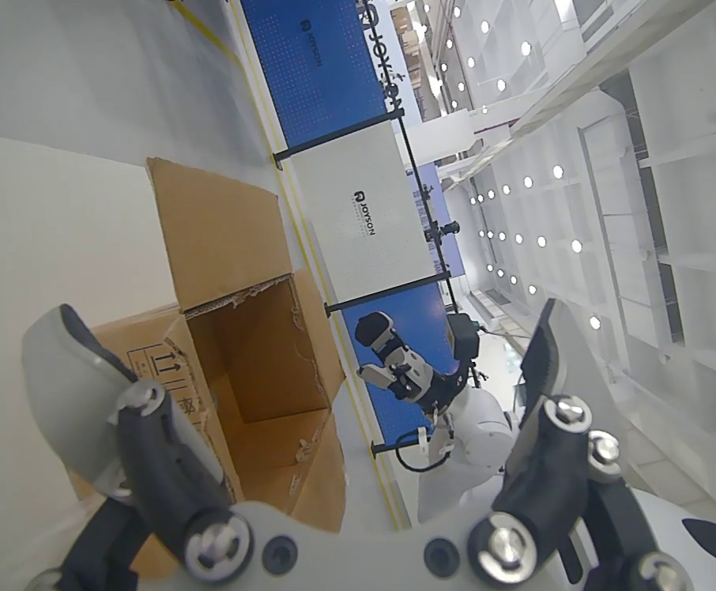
A string stretched from the surface at 651,236 to the surface at 646,107 would measure 1.6 metres.
The range from the camera to the surface at 258,158 is 2.9 metres.
The range from the camera to the surface at 651,236 is 4.8 metres.
How much farther the surface at 646,107 is than the surface at 310,223 from the camera: 1.0 metres.
